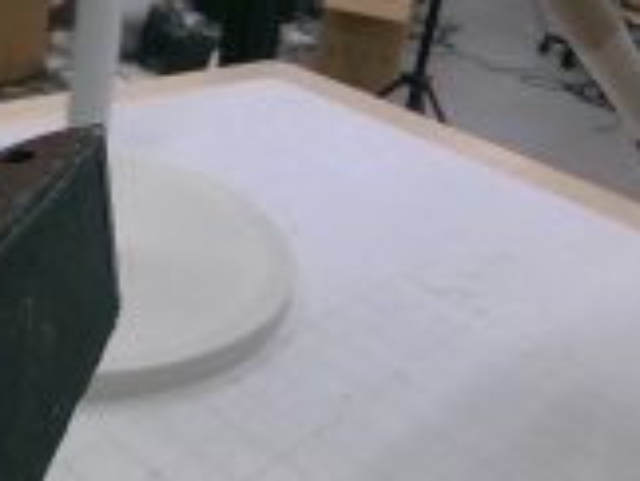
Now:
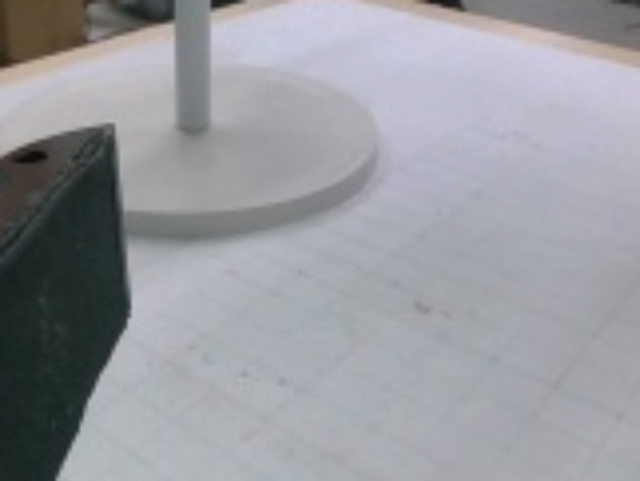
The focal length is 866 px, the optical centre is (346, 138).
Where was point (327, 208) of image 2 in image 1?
[214, 375]
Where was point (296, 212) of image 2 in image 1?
[171, 379]
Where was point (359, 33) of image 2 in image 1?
[304, 133]
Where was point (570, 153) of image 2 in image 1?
[517, 324]
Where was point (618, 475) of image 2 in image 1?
out of view
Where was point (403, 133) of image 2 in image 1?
[327, 274]
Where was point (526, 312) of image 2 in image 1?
out of view
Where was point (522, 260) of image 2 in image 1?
out of view
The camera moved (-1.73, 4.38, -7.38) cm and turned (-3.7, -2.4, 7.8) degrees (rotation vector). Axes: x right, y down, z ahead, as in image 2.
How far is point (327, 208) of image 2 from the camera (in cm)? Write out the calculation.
Same point in image 1: (214, 375)
Lens distortion: small
With the camera's turn undone = (214, 375) rotated by (3.7, 2.4, -7.8) degrees = (281, 328)
Disparity in y = 328 − 208 = 120 px
Pixels from centre = 328 − 138 = 190 px
Depth = (focal length × move down − pixels from centre × move ahead) ÷ disparity = (866 × 4.38 − 190 × (-7.38)) ÷ 120 = (3793.08 − (-1402.2)) ÷ 120 = 5195.28 ÷ 120 = 43.3 cm
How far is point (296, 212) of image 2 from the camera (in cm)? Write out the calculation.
Same point in image 1: (171, 379)
Lens distortion: small
With the camera's turn undone = (171, 379) rotated by (3.7, 2.4, -7.8) degrees = (241, 337)
Disparity in y = 337 − 212 = 125 px
Pixels from centre = 337 − 138 = 199 px
Depth = (focal length × move down − pixels from centre × move ahead) ÷ disparity = (866 × 4.38 − 199 × (-7.38)) ÷ 125 = (3793.08 − (-1468.62)) ÷ 125 = 5261.7 ÷ 125 = 42.1 cm
